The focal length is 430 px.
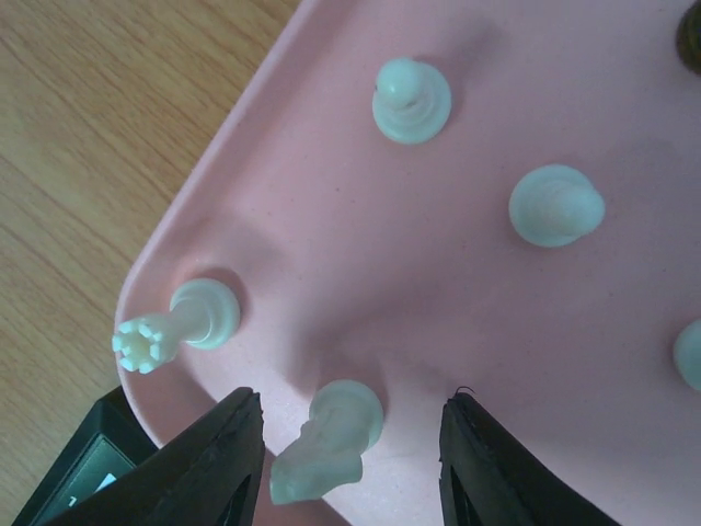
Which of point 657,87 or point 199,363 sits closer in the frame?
point 657,87

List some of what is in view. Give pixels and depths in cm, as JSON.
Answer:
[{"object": "white knight", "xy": [330, 444], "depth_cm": 8.6}]

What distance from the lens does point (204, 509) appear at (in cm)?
6.4

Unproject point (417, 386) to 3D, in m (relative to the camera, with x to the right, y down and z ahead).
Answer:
(0.015, 0.029, 0.099)

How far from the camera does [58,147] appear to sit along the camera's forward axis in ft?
0.38

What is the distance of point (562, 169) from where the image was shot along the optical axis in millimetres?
82

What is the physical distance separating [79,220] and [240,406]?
7.6cm

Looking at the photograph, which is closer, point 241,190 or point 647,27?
point 647,27

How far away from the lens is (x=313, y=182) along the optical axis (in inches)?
3.84

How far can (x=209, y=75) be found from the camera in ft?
0.34

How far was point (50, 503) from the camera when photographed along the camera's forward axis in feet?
0.38

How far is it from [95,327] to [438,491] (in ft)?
0.34

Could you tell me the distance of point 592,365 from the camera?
8.9cm

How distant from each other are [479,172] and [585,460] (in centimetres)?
6.7

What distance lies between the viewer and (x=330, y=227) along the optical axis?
98 mm

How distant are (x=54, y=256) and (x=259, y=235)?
6.6 centimetres

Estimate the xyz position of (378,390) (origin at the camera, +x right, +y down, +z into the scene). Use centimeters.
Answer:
(0.6, 3.0, 10.2)
